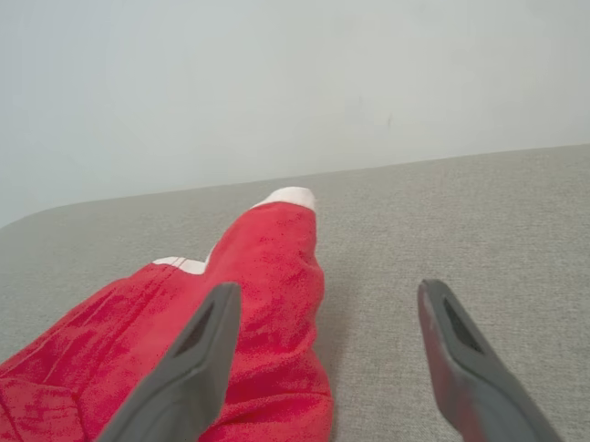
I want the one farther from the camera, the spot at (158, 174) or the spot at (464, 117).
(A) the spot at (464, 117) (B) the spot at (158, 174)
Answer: B
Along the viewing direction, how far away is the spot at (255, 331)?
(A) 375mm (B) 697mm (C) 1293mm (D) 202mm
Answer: D
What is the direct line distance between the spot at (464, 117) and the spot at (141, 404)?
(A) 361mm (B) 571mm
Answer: B
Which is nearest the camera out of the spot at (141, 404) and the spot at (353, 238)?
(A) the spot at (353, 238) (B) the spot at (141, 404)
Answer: B
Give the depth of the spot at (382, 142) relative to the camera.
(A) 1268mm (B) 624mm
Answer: B
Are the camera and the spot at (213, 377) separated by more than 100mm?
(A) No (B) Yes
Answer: A
